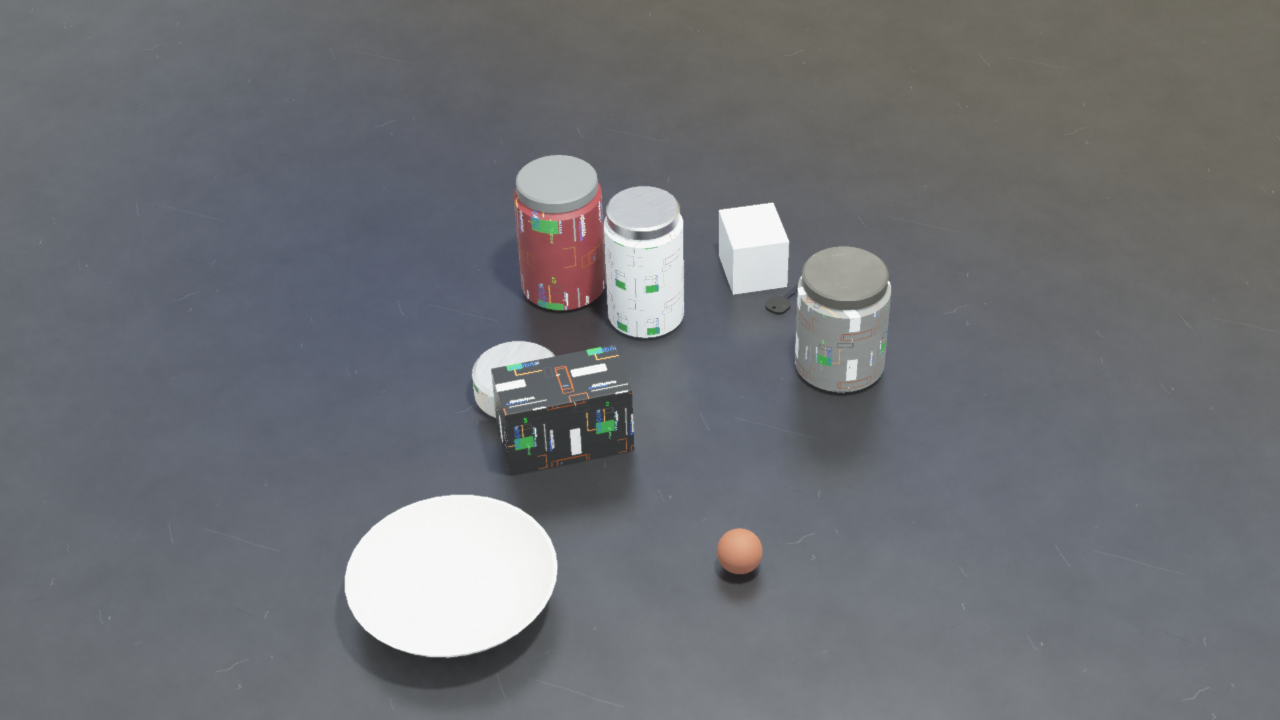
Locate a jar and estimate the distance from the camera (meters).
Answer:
(842, 319), 1.676 meters

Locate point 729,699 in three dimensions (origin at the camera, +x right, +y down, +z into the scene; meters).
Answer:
(0.074, 0.280, 1.476)

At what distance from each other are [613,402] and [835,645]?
306 millimetres

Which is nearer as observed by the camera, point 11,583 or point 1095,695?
point 1095,695

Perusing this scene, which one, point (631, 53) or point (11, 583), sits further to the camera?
point (631, 53)

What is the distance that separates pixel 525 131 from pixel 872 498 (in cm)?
69.0

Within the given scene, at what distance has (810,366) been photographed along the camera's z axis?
1.73 m

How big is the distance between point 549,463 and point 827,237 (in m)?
0.45

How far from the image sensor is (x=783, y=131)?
2.08 meters

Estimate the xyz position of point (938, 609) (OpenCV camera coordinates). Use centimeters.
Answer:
(25.7, 21.5, 154.1)

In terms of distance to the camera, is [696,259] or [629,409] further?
[696,259]

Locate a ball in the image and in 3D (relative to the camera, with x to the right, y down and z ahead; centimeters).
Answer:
[739, 551], at (8.6, 16.6, 155.0)

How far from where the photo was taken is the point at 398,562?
5.187 ft

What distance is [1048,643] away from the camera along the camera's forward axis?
1511 millimetres

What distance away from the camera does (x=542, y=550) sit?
1.56 m

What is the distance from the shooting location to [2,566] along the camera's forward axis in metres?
1.61

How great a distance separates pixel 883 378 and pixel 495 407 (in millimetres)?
382

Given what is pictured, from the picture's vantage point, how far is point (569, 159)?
1805 millimetres

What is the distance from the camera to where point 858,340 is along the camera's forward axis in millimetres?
1695
